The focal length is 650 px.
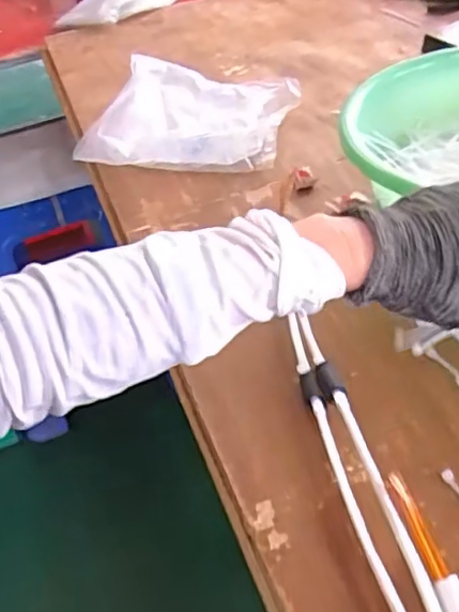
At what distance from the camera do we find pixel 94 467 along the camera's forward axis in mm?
1394

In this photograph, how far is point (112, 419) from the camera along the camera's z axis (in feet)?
4.685

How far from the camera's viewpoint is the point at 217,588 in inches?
48.68

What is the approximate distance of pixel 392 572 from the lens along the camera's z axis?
16.23 inches

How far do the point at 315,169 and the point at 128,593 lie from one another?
2.866ft

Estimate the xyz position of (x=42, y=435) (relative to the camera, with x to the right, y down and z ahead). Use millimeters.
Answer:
(-391, 265, 1423)

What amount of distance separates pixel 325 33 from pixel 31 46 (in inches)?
24.42

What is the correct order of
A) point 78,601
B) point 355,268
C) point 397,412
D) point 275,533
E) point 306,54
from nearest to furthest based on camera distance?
1. point 355,268
2. point 275,533
3. point 397,412
4. point 306,54
5. point 78,601

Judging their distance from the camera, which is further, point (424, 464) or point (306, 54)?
point (306, 54)

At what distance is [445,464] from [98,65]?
95.0 centimetres

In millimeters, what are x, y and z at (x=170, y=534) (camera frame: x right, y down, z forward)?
(-110, 426, 1309)

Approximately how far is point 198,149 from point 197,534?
0.809 metres

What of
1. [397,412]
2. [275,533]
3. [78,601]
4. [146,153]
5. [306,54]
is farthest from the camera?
[78,601]

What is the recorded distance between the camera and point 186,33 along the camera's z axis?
1160 millimetres

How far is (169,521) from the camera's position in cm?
132.3

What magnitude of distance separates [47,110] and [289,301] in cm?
254.6

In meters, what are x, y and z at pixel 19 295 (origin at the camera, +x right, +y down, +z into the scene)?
(-0.106, -0.006, 0.333)

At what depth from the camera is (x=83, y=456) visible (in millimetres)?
1412

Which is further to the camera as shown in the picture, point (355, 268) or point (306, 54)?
point (306, 54)

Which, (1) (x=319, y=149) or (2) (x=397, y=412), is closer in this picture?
(2) (x=397, y=412)

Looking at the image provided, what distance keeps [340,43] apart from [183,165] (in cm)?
42.5

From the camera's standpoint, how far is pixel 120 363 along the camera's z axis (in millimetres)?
347

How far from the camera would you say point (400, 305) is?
37.3 centimetres
